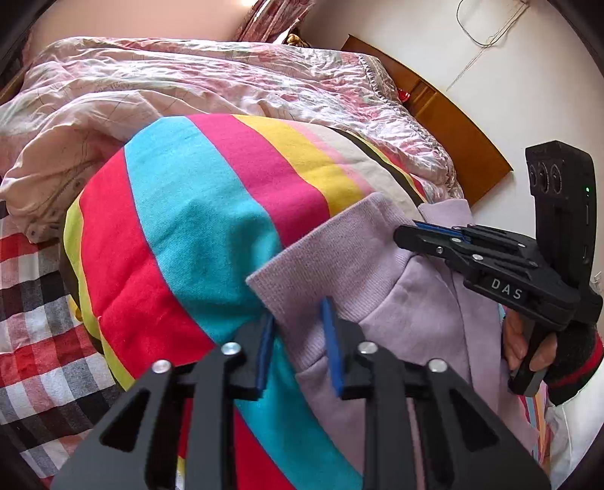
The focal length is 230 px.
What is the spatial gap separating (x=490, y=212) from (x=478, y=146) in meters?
0.441

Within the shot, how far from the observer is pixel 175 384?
62 mm

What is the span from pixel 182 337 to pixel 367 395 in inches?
3.81

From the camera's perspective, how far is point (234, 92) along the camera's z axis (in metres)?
0.404

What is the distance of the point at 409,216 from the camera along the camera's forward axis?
0.206 metres

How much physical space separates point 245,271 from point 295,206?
0.173 feet

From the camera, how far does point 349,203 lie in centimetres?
17.0

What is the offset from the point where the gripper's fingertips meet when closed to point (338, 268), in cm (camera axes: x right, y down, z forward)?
(2.0, -2.3, 0.0)

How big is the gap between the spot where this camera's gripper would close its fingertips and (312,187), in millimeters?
85

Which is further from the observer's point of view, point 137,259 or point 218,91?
point 218,91

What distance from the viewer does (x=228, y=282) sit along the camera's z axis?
12.0 cm

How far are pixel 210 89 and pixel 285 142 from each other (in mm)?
356

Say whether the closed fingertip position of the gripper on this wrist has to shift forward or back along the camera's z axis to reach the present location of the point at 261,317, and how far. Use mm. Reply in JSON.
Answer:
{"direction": "back", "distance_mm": 28}

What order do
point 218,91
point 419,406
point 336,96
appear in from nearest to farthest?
point 419,406
point 218,91
point 336,96

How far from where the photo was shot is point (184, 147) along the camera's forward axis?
0.504 ft

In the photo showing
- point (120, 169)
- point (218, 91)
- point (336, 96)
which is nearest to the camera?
point (120, 169)

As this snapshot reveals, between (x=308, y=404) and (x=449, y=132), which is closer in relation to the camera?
(x=308, y=404)

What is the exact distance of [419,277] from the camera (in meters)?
0.149

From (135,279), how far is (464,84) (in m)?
1.784

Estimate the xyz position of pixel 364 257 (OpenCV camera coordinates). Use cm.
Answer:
(3.8, 0.6, 14.2)

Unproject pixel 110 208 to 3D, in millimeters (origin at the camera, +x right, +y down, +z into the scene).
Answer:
(-140, -29, 126)

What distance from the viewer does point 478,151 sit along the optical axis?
105.6 centimetres

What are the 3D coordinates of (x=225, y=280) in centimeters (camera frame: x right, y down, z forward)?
(-4.1, 1.7, 12.0)

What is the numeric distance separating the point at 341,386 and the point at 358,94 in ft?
4.565

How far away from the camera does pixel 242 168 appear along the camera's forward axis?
15.3 cm

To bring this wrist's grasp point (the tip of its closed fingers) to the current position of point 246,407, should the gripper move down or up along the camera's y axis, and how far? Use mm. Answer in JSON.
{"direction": "down", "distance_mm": 54}

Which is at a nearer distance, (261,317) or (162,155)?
(261,317)
